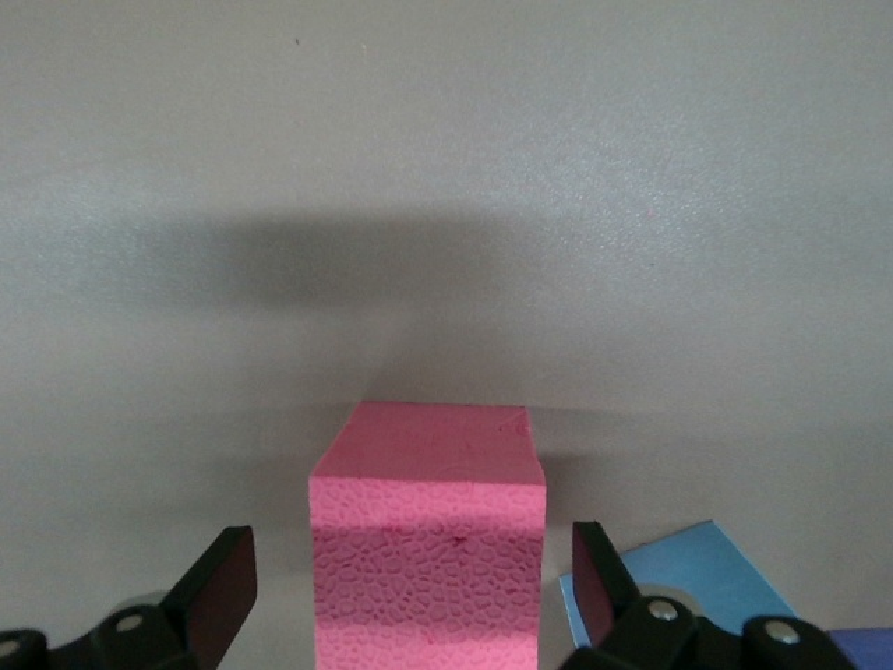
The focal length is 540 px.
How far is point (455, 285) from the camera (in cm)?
17.9
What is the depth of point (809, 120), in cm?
16.5
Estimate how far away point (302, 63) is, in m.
0.167
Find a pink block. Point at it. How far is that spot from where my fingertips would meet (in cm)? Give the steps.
Where the fingertips would meet: at (414, 533), depth ≈ 16.4 cm
Pink block: at (429, 492), depth ≈ 13.2 cm
Ahead = object depth - fingertip depth = 13.2 - 16.4 = -3.2 cm
Right of the fingertips ≈ 0.6 cm
Down from the fingertips ≈ -2.2 cm
Distance = √(ahead² + right² + down²) = √((-3.2)² + 0.6² + (-2.2)²) = 3.9 cm
